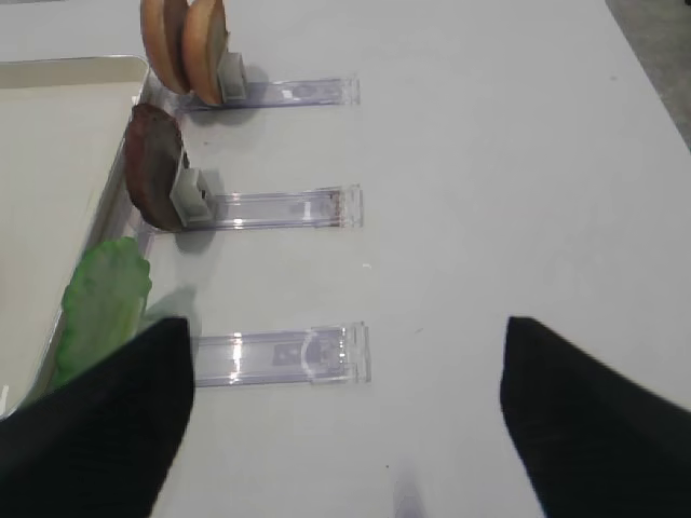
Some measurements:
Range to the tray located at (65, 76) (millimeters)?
537 millimeters
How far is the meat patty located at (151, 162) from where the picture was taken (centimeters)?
35.3 centimeters
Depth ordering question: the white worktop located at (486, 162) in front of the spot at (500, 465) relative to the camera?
No
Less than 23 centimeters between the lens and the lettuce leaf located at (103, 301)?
No
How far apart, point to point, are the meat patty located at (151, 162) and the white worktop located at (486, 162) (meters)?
0.262 meters
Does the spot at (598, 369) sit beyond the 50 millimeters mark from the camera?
Yes
